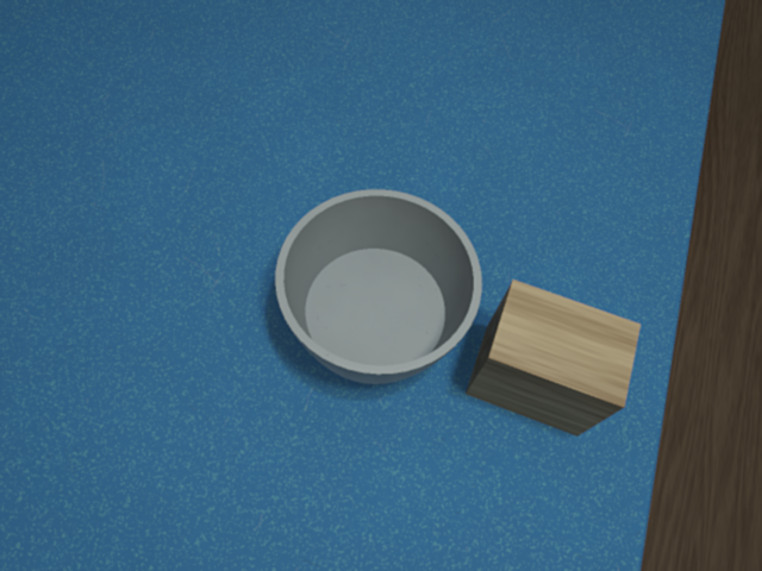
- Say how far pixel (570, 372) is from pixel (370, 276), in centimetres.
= 15.2
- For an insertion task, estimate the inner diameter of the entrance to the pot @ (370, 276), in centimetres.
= 11.3
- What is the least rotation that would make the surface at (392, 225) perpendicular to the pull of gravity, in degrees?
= 78
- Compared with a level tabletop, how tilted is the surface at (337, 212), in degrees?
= 83
